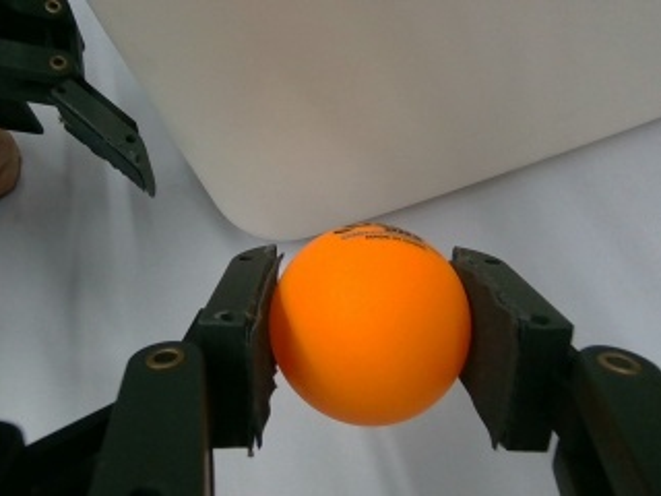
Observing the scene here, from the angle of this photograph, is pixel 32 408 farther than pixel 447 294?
Yes

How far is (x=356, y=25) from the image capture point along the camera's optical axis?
0.10 m

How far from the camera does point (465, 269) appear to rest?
0.08 meters

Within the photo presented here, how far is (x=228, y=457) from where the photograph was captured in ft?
0.52

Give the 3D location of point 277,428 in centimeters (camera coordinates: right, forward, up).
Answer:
(-1.9, 16.2, -6.5)

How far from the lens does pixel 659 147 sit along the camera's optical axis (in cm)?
20.2

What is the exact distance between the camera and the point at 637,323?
0.17 metres

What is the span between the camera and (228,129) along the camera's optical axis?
127 millimetres

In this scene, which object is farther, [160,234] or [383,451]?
[160,234]

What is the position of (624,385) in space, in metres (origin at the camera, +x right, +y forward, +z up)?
(0.036, 0.056, -0.017)

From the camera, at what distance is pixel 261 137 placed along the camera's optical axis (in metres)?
0.13

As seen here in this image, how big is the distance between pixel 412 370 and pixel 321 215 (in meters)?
0.11

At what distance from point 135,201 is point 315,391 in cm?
17.6

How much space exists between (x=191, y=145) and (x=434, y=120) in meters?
0.08

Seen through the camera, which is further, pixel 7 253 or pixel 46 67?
pixel 7 253

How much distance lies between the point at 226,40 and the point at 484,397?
91mm

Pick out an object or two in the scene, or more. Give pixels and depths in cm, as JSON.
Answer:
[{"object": "orange ball", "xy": [368, 327], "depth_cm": 6.6}]

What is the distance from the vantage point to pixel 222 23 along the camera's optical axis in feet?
0.32
